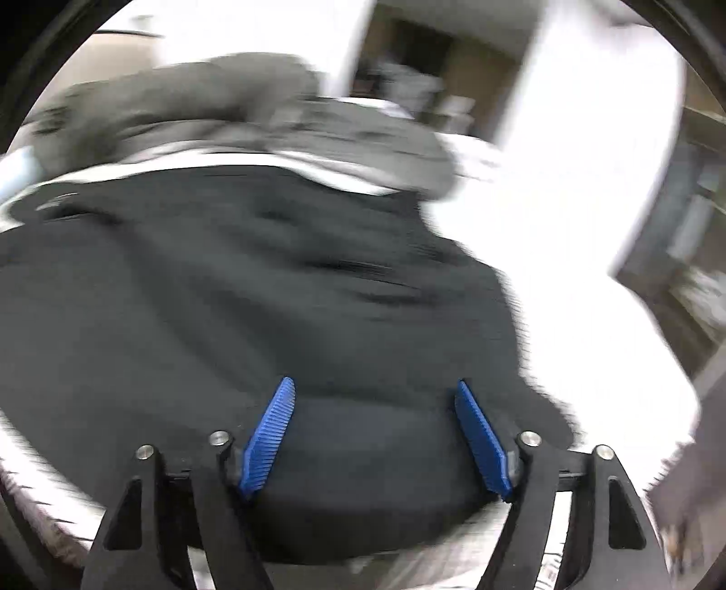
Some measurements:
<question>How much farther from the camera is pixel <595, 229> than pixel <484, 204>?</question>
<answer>0.55 m.</answer>
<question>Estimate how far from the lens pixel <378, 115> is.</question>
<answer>0.84 m.</answer>
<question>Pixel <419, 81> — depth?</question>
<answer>2.53 m.</answer>
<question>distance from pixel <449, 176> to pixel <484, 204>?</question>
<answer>0.15 m.</answer>
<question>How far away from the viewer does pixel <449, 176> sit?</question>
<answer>0.74 m.</answer>
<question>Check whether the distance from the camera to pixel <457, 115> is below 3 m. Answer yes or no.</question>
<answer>Yes.</answer>
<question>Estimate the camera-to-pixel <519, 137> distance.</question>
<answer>1.41 m.</answer>
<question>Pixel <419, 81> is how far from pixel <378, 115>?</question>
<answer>2.77 m.</answer>
